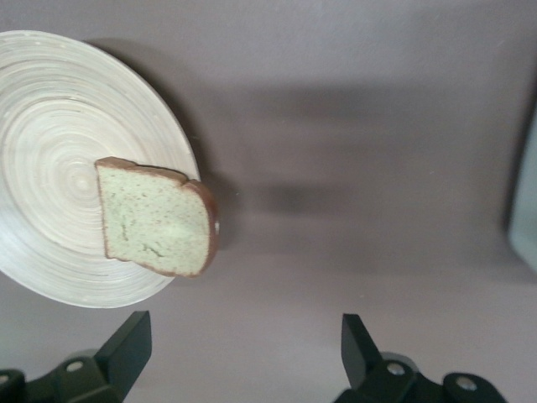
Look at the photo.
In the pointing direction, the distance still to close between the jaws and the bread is 7.4in.
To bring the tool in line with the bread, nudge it left.
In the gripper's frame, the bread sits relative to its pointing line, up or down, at 1.0in up.
